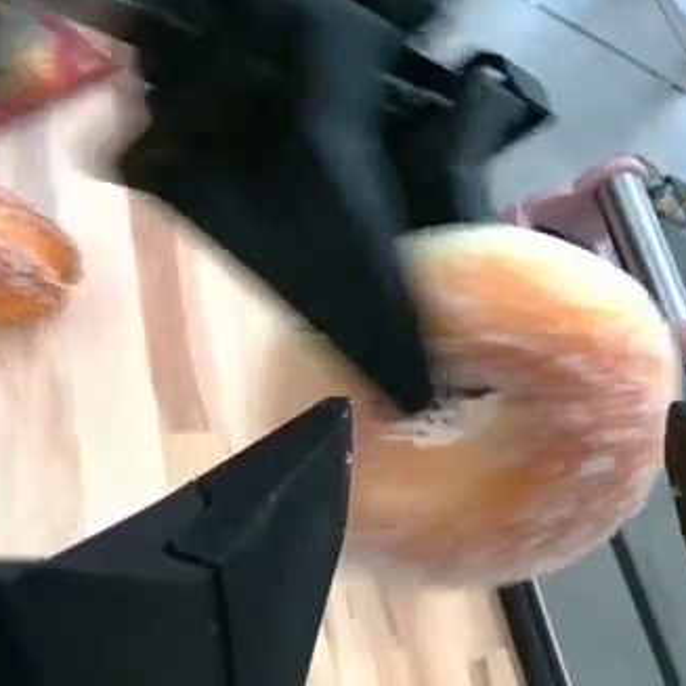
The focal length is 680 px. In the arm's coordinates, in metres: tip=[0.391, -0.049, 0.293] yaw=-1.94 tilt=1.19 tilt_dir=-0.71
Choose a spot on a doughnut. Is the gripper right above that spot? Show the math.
Doughnut: at (542, 414)
Spot straight below the gripper: below the image
Gap right in the image: about 0.017 m
Gap up in the image: about 0.014 m
Image right, in the arm's axes = (cos(yaw), sin(yaw)) = (cos(-1.94), sin(-1.94)) = (-0.361, -0.933)
Image up, in the arm's axes = (-sin(yaw), cos(yaw)) = (0.933, -0.361)
Move = gap right * image right + gap up * image up = 0.017 * (-0.361, -0.933) + 0.014 * (0.933, -0.361) = (0.007, -0.021) m
Target = tip + move = (0.391, -0.049) + (0.007, -0.021) = (0.398, -0.070) m
Length of the move = sqrt(0.007^2 + (-0.021)^2) = 0.022 m
Lined up (within 0.02 m)? 0.022 >= 0.02, so no
